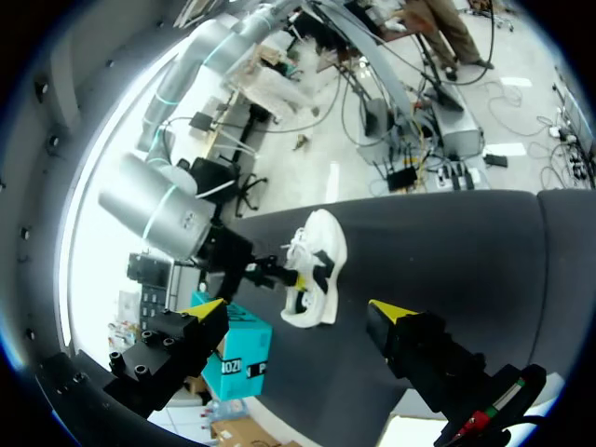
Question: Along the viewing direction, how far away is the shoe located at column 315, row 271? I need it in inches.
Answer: 16.1in.

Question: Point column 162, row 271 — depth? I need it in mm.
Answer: 2153mm, roughly.

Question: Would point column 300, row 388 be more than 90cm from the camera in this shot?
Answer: nope

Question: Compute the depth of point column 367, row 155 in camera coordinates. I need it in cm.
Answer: Approximately 109.2cm.

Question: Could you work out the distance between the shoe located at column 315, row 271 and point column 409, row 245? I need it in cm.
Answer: My estimate is 20.6cm.

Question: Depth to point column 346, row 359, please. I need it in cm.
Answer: Estimated at 36.6cm.

